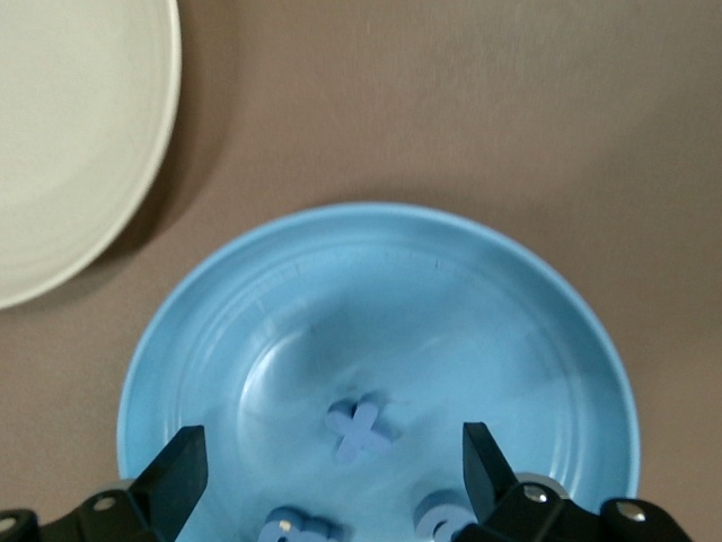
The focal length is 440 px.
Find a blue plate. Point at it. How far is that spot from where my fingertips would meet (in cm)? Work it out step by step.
Where the fingertips would meet: at (334, 431), depth: about 16.4 cm
Blue plate: at (407, 305), depth: about 17.9 cm
Ahead = object depth - fingertip depth = 17.9 - 16.4 = 1.5 cm
Right of the fingertips: about 2.9 cm
Down from the fingertips: about -4.6 cm
Distance = sqrt(ahead^2 + right^2 + down^2) = sqrt(1.5^2 + 2.9^2 + (-4.6)^2) = 5.6 cm
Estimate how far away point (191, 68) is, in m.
0.174
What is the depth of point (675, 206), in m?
0.172
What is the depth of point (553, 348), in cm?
17.2
